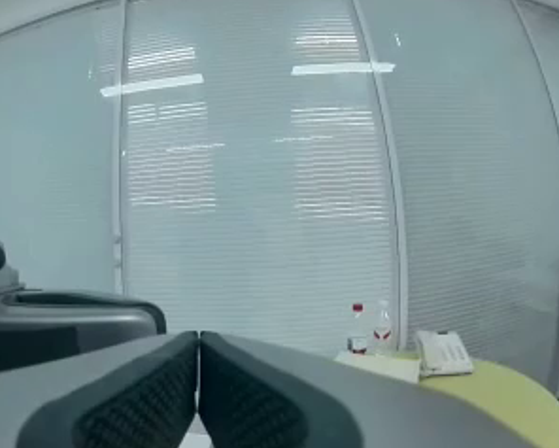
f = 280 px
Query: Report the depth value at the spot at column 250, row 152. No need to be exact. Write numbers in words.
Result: One hundred ten centimetres
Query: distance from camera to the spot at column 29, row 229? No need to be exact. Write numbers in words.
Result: Ninety-seven centimetres
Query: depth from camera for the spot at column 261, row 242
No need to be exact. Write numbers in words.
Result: One hundred eleven centimetres
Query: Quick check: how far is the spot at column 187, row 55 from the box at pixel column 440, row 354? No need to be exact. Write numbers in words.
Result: One hundred fifty centimetres
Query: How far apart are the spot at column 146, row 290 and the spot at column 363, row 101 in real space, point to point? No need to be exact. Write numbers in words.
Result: One hundred nineteen centimetres
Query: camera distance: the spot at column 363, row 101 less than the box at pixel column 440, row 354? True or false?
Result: False
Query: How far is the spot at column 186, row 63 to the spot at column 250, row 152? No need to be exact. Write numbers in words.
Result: Forty-nine centimetres
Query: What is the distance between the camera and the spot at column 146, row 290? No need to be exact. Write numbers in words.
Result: One hundred five centimetres
